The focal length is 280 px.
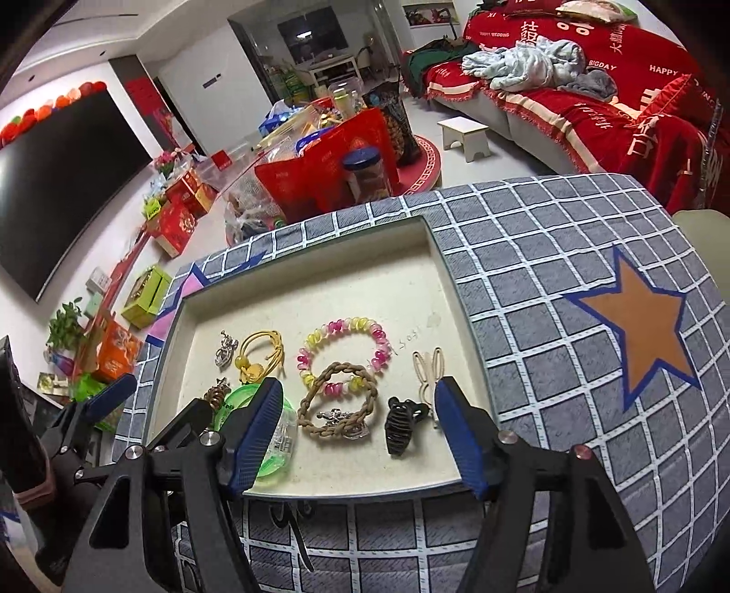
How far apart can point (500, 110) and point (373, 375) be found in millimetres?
1468

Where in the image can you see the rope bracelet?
[338, 402]

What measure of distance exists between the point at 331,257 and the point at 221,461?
219 millimetres

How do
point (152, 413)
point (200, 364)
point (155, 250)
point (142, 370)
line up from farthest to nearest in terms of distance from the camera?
point (155, 250) → point (142, 370) → point (200, 364) → point (152, 413)

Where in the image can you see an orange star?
(639, 338)

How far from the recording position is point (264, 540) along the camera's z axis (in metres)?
0.145

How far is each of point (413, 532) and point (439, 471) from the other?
0.043 meters

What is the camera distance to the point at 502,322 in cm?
19.1

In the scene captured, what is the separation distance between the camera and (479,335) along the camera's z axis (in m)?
0.192

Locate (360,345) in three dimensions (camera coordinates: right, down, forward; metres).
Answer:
(0.002, 0.026, 0.215)

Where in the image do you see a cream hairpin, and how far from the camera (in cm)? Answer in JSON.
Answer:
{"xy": [429, 370], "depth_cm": 18.7}

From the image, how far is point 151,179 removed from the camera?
2.047 meters

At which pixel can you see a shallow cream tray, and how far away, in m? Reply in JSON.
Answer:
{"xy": [320, 283], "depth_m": 0.271}

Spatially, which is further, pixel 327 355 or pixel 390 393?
pixel 327 355

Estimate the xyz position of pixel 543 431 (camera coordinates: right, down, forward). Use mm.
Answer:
(118, 76, 137)

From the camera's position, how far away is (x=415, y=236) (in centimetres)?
24.4

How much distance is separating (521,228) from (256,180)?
0.649 meters

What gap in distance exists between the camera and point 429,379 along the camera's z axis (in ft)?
0.599

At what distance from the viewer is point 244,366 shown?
0.760 ft

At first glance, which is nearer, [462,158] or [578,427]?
[578,427]

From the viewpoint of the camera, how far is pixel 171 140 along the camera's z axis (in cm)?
232.9
